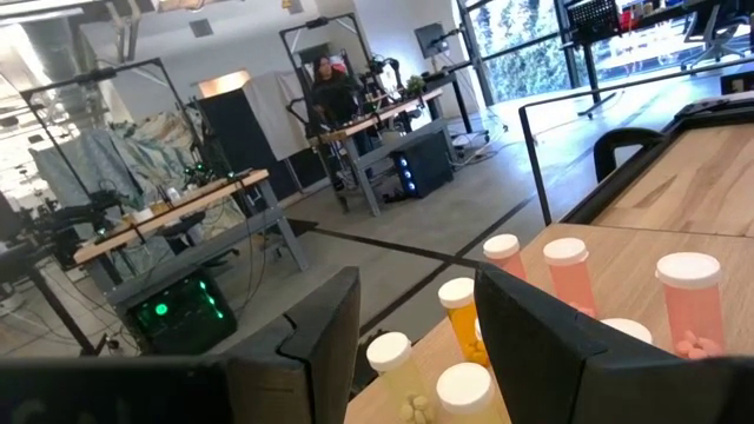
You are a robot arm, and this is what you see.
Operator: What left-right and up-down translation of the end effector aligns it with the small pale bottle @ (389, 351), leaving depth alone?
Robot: Left 0.2 inches and down 4.1 inches.
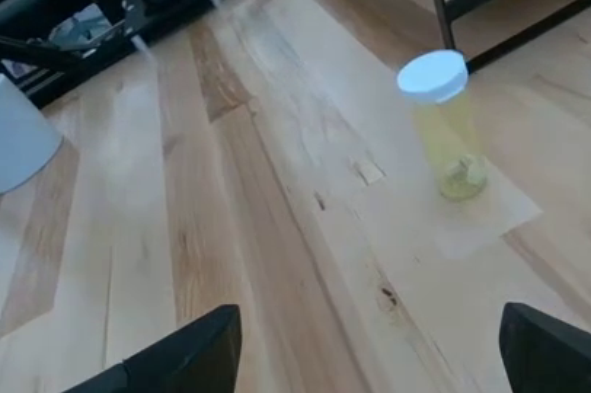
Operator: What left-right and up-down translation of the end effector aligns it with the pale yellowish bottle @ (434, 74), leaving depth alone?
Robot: Right 1.2 inches and up 2.0 inches.
